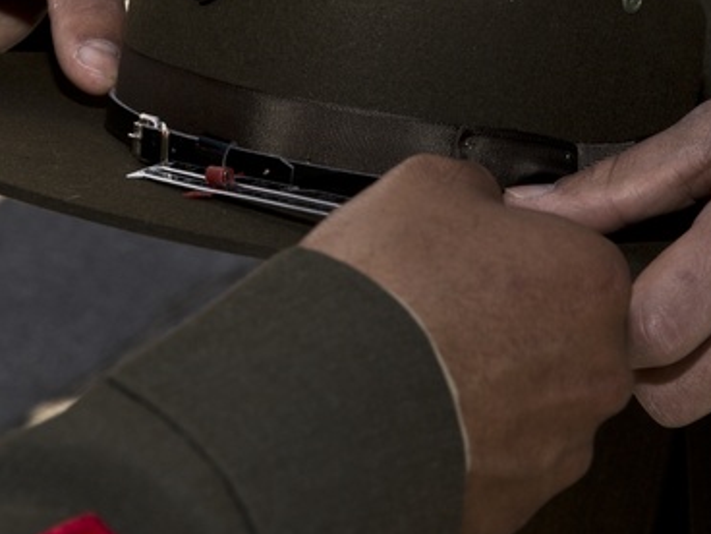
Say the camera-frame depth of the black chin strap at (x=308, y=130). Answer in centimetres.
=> Maybe 116.7 cm.
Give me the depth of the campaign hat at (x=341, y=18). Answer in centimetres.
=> Roughly 117.2 cm from the viewpoint.
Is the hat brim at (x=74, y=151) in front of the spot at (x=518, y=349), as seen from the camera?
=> No
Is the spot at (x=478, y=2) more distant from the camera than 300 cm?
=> No
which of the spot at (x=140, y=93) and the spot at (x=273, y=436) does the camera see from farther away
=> The spot at (x=140, y=93) sits farther back.
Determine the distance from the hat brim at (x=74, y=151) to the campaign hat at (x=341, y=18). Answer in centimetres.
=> Somewhere around 12.9 cm.
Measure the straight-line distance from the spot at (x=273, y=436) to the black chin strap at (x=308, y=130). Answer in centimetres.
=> It comes to 21.8 cm.
